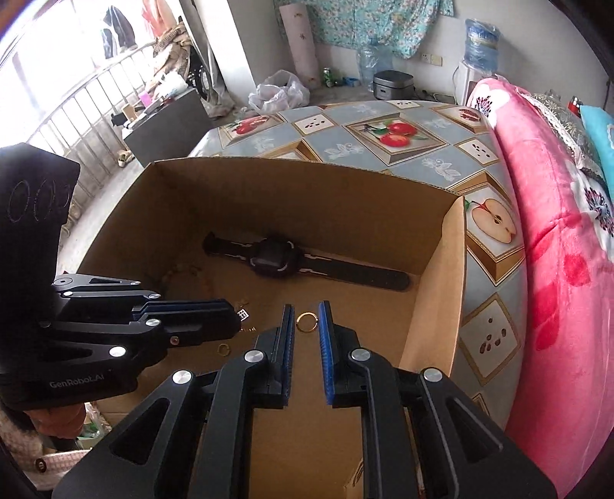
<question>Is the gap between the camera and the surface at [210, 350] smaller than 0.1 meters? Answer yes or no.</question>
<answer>no</answer>
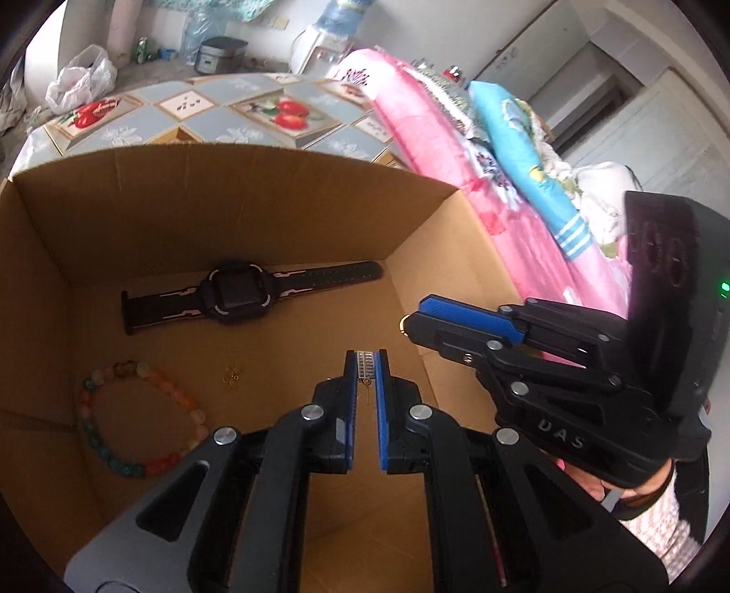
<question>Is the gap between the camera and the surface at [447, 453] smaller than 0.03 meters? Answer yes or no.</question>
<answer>no</answer>
